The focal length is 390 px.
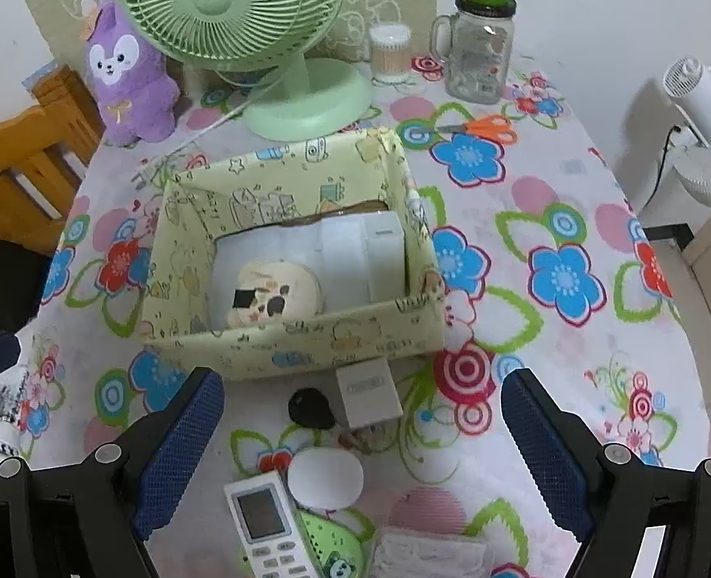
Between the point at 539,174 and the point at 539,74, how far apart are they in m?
0.227

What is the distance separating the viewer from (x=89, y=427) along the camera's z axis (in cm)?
29.6

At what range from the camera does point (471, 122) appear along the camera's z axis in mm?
422

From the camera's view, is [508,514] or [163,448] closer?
[163,448]

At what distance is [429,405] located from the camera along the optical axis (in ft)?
0.940

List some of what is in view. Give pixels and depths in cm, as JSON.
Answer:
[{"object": "black fob", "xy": [310, 407], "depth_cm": 29.1}, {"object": "patterned box", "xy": [302, 341], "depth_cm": 23.3}, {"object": "white remote", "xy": [280, 555], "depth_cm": 21.8}, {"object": "white charger", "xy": [369, 395], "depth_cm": 27.1}, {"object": "white puck", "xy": [325, 478], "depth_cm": 25.4}]

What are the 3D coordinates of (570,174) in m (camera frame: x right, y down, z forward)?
(0.244, -0.127, 0.376)

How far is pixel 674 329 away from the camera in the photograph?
0.281 metres

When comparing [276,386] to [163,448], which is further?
[276,386]

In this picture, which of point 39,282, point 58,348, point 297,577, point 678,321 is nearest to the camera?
point 297,577

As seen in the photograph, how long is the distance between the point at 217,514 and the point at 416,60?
61.1 cm

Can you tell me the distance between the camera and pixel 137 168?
1.490 feet

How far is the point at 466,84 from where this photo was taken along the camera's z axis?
418 mm

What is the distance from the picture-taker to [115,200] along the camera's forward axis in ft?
1.412

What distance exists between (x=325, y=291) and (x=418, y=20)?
42.7cm

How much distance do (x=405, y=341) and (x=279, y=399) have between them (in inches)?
4.62

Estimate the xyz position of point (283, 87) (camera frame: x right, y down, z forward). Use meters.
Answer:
(-0.095, -0.258, 0.445)

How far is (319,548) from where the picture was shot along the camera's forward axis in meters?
0.236
